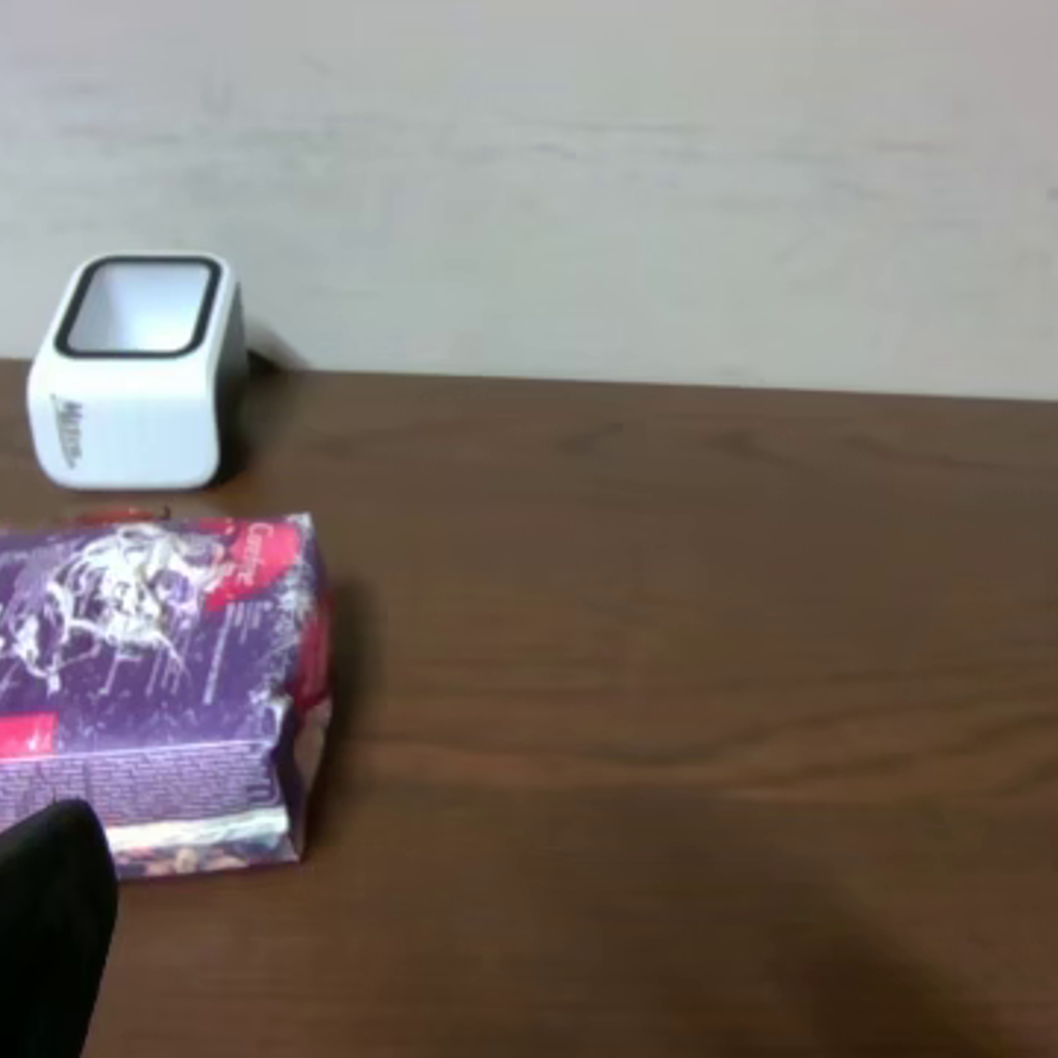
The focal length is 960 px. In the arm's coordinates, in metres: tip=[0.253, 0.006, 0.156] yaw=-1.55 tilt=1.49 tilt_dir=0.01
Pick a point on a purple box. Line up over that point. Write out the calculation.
Purple box: at (116, 686)
Where the gripper would land: below the picture
Gap right in the picture ~ -0.125 m
Gap up in the picture ~ 0.147 m
Picture right, in the arm's axes = (cos(yaw), sin(yaw)) = (cos(-1.55), sin(-1.55)) = (0.021, -1.000)
Picture up, in the arm's axes = (-sin(yaw), cos(yaw)) = (1.000, 0.021)
Move = gap right * picture right + gap up * picture up = -0.125 * (0.021, -1.000) + 0.147 * (1.000, 0.021) = (0.144, 0.128) m
New position = tip + move = (0.253, 0.006) + (0.144, 0.128) = (0.397, 0.134) m
Length of the move = sqrt(0.144**2 + 0.128**2) = 0.193 m
Already lined up (within 0.02 m)? 0.193 >= 0.02, so no
